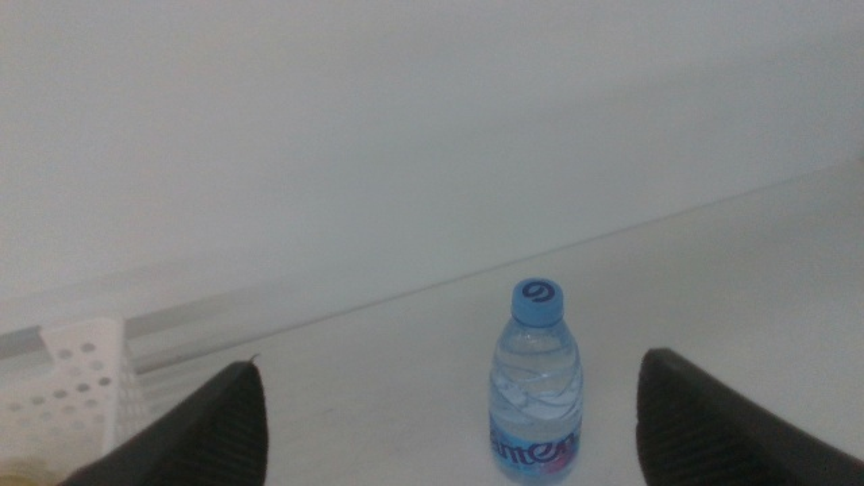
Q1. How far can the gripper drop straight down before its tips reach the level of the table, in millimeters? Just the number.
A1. 323

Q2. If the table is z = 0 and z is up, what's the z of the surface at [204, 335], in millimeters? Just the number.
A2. 24

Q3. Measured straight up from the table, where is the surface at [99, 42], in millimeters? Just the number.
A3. 306

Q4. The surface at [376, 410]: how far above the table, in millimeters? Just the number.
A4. 0

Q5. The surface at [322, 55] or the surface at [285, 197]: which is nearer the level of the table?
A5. surface at [285, 197]

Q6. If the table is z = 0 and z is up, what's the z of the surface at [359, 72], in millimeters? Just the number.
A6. 247

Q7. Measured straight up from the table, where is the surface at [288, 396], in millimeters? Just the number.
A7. 0

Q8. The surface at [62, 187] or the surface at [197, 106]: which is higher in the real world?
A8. surface at [197, 106]

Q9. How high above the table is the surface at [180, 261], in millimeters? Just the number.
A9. 114

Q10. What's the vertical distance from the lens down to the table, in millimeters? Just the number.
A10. 415

